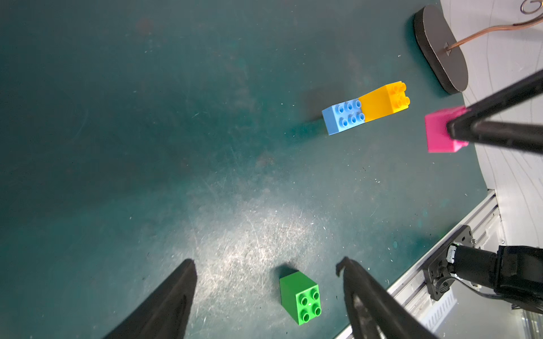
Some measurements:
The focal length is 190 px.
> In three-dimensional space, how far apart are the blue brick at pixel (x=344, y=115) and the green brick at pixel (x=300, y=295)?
about 7.8 inches
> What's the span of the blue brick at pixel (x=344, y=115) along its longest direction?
about 1.9 inches
